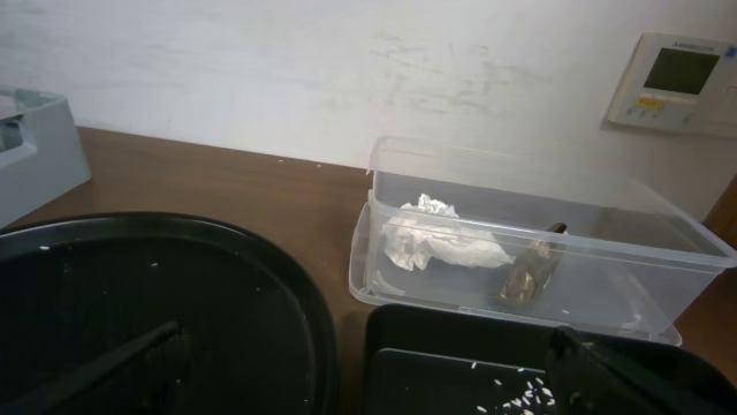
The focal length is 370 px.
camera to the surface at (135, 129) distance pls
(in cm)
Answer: Approx. 63.3 cm
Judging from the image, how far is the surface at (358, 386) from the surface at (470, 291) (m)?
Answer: Approx. 0.135 m
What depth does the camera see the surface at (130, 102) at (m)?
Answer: Approx. 0.610 m
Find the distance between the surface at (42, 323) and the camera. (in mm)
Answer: Approx. 284 mm
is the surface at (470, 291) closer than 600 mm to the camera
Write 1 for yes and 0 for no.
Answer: 1
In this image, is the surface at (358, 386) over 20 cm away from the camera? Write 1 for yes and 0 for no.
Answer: 1
